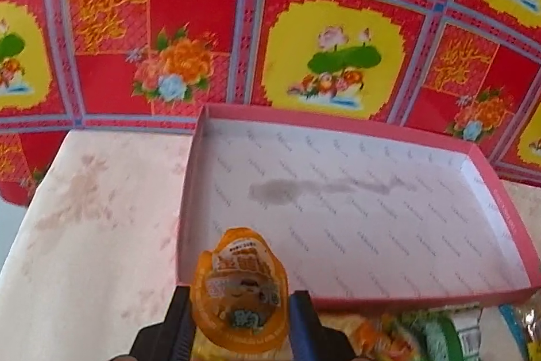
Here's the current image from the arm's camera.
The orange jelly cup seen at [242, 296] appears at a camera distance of 0.113 m.
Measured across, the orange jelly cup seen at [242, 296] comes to 0.033 m.
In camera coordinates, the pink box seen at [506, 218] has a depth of 0.252 m.
